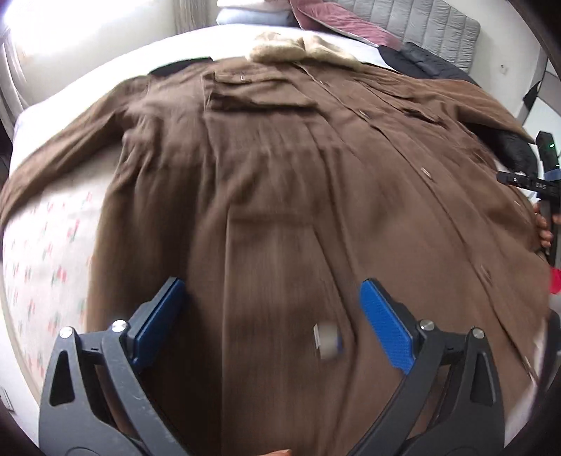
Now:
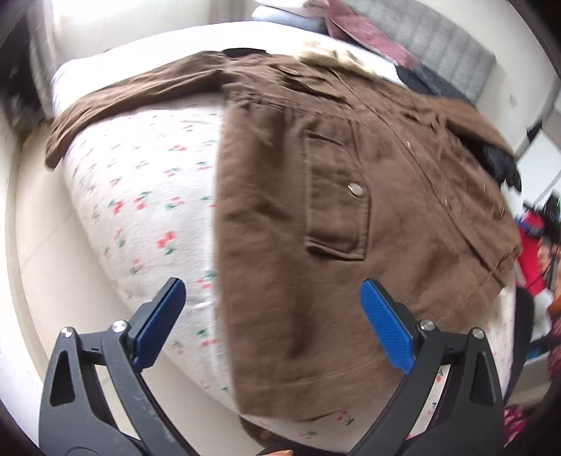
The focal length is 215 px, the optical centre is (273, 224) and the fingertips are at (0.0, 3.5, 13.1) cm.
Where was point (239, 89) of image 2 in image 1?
[130, 145]
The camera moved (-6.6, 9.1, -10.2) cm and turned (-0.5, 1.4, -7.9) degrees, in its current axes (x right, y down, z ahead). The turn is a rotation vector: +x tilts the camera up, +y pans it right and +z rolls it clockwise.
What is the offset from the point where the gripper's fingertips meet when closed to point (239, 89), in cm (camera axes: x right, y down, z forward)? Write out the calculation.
Same point in image 1: (130, 145)
Lens distortion: too large to triangulate
Depth by eye ≈ 25.8 cm
Right of the camera ≈ -4.8 cm
Down from the camera ≈ -19.1 cm
Offset = (right, down, depth) − fingertips = (-4.8, -19.1, 25.8) − (0.0, 3.5, 13.1) = (-4.8, -22.6, 12.7) cm
If I closed now, would that point be between the fingertips? no
